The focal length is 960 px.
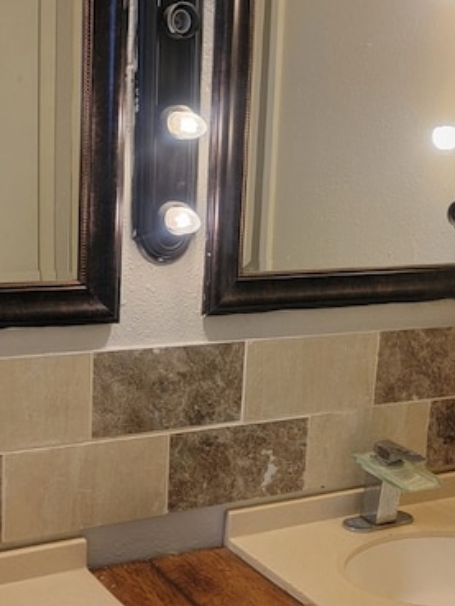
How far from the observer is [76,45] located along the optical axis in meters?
1.51

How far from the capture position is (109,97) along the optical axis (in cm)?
154

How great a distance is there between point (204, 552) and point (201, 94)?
0.82m

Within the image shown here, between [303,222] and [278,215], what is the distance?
60 mm

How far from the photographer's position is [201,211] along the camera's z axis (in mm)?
1669

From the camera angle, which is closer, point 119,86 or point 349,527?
point 119,86

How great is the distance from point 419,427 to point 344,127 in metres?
0.63

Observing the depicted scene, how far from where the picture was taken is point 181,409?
1.70 meters

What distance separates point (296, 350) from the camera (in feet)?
5.92

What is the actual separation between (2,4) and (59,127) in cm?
20

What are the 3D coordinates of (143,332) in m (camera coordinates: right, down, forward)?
(-0.14, 0.05, 1.65)

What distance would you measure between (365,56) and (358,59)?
17 mm

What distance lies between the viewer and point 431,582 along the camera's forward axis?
6.10 ft

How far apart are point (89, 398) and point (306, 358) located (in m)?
0.44

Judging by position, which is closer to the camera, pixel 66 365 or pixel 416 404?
pixel 66 365

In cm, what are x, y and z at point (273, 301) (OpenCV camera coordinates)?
(8, 0, 175)

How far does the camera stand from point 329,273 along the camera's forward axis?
1814 mm

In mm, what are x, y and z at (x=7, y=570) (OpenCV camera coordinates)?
(-361, 439, 1552)

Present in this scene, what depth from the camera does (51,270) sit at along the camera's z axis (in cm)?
154

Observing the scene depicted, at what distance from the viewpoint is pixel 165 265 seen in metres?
1.65
